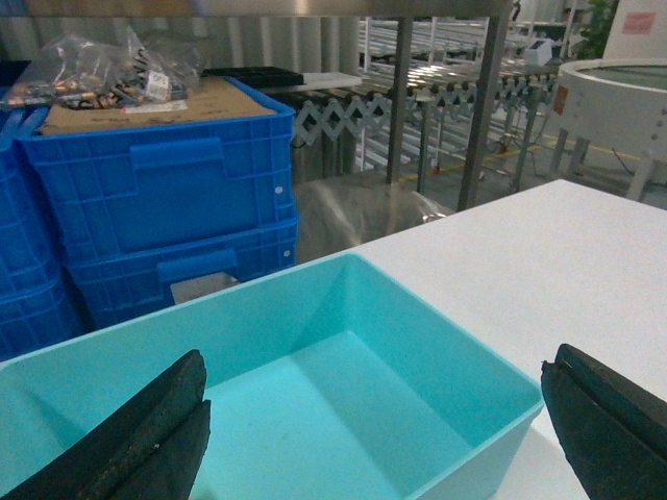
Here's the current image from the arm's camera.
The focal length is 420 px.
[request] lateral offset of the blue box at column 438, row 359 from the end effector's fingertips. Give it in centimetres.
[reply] 7.3 cm to the right, approximately.
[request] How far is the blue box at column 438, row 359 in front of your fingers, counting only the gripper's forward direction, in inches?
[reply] Looks like 7.5 in.
